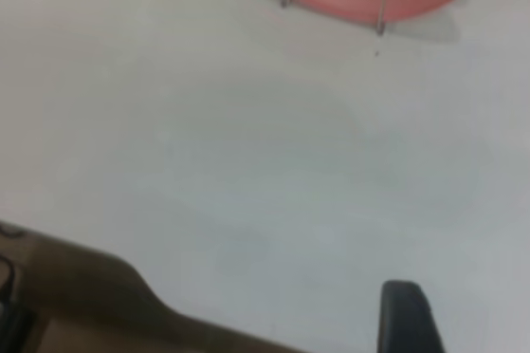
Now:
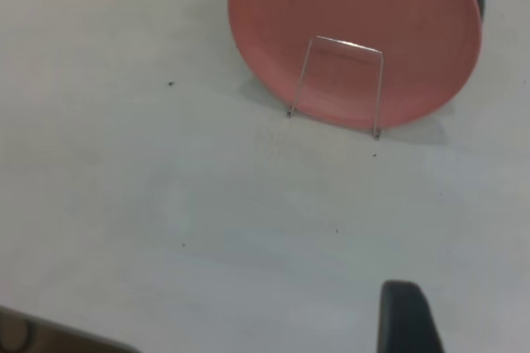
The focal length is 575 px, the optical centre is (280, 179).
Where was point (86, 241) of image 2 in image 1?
[65, 146]
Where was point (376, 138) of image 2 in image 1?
[381, 32]
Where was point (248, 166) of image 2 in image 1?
[239, 64]
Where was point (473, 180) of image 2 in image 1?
[483, 82]
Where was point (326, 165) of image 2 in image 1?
[324, 64]
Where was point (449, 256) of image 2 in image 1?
[451, 166]
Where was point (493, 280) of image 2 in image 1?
[495, 191]
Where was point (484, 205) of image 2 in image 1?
[493, 110]
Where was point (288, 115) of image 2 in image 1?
[283, 5]
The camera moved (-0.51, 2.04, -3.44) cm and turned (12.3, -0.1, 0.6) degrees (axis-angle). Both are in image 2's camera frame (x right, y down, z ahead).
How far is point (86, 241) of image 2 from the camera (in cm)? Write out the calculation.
Match in image 1: (65, 146)
Lens distortion: small
Without the rotation = (65, 146) rotated by (-12.3, 0.1, -0.6) degrees = (64, 273)
Parallax in y = 273 - 241 = 32 px
Pixels from centre = 273 - 179 = 94 px
Depth = (focal length * move down - pixels from centre * move ahead) / parallax = (575 * 2.04 - 94 * (-3.44)) / 32 = (1173 - (-323.36)) / 32 = 1496.36 / 32 = 46.8 cm
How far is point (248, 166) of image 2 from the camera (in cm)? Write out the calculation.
Match in image 1: (239, 64)
Lens distortion: small
Without the rotation = (239, 64) rotated by (-12.3, 0.1, -0.6) degrees = (240, 189)
Parallax in y = 189 - 166 = 23 px
Pixels from centre = 189 - 179 = 10 px
Depth = (focal length * move down - pixels from centre * move ahead) / parallax = (575 * 2.04 - 10 * (-3.44)) / 23 = (1173 - (-34.4)) / 23 = 1207.4 / 23 = 52.5 cm
